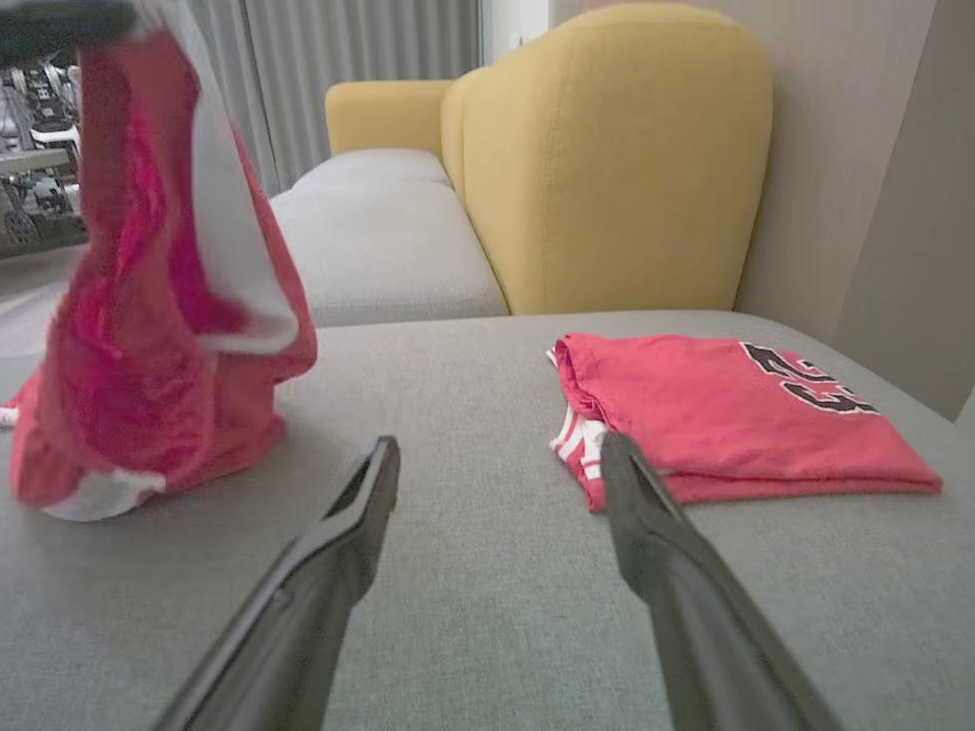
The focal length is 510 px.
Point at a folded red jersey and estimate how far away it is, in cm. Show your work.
Position in the image: (733, 416)
Endpoints: (562, 423), (873, 406)
Span in the image = sqrt((873 - 562)**2 + (423 - 406)**2) = 311 px
Real span ~ 21.5 cm
Depth = focal length * real span / span in the image = 510 * 21.5 / 311 = 35.3 cm
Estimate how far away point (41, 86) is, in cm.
230.8
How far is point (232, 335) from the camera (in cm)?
25.7
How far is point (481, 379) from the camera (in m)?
0.40
